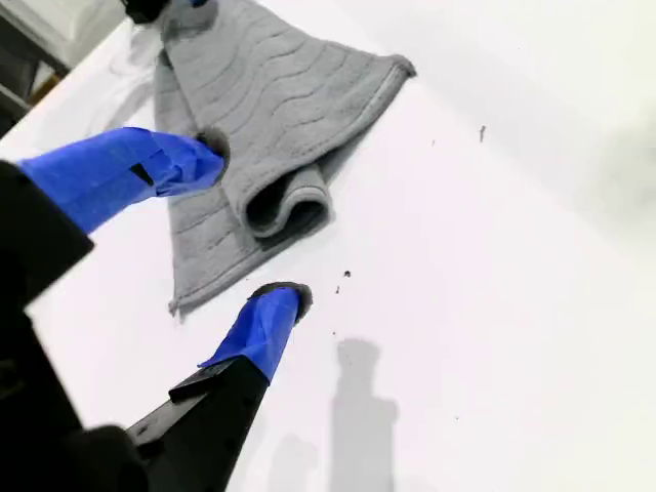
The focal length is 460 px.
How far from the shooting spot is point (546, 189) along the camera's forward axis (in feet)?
0.602

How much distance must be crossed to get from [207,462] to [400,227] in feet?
0.494

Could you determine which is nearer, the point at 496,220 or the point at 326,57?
the point at 496,220

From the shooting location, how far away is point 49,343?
334 mm

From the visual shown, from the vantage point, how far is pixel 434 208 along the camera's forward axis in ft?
0.685

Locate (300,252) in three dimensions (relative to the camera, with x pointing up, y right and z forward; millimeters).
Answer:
(-4, -16, 241)

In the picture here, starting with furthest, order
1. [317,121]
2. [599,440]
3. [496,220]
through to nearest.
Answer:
[317,121] > [496,220] > [599,440]

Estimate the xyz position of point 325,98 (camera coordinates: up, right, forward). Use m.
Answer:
(0.088, -0.004, 0.279)

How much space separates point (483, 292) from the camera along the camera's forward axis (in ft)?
0.584

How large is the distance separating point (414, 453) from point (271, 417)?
0.068 m

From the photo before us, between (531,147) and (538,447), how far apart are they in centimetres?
11.8

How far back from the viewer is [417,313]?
0.620ft

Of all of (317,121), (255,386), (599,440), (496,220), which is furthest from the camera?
(317,121)

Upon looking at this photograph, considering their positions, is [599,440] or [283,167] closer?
[599,440]

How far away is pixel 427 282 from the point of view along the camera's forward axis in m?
0.193

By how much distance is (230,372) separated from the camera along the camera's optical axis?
96 millimetres

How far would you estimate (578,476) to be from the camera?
137 millimetres

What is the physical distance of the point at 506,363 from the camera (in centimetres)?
16.2

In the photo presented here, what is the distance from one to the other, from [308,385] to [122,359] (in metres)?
0.139

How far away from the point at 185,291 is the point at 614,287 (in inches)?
8.59

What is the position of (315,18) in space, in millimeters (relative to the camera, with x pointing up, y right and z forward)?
(169, -12, 346)

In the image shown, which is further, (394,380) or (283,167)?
(283,167)

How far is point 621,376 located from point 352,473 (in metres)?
0.097
